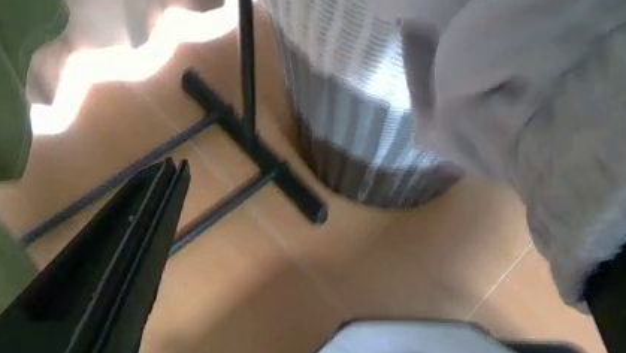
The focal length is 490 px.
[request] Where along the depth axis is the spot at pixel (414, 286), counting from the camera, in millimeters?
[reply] Maybe 815 millimeters.
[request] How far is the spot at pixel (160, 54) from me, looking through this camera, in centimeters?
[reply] Roughly 96.8 centimeters.
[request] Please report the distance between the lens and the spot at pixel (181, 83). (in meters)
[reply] Close to 0.954 meters.
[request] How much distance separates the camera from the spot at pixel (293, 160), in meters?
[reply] Maybe 0.928 meters.
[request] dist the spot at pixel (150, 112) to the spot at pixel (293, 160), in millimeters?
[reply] Somewhere around 276 millimeters.
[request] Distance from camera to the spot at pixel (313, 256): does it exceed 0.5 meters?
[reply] Yes.
